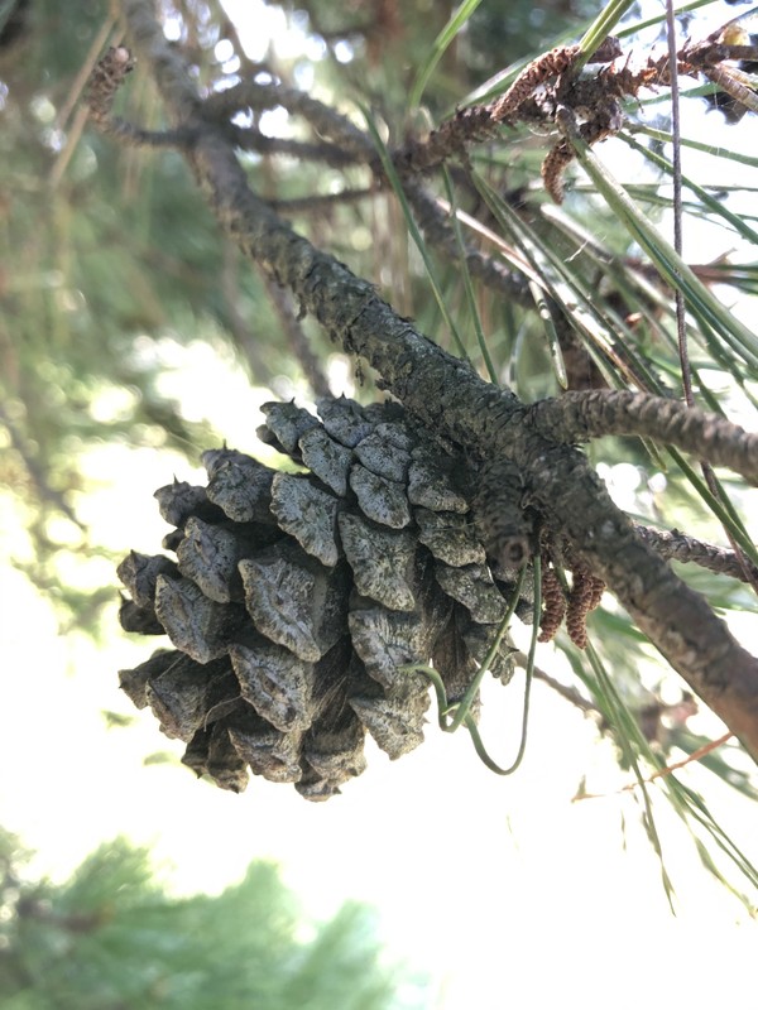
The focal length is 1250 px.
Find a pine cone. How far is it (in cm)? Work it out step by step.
Pixel: (312, 600)
Edges: (183, 759), (441, 448)
Size in pixels = √((441 − 183)² + (759 − 448)²) = 404 px
Actual size ≈ 7.3 cm
Depth = focal length × actual size ÷ size in pixels = 1250 × 7.3 ÷ 404 = 22.6 cm
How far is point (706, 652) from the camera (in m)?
0.180
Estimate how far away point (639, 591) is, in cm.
18.6
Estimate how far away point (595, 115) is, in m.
0.220
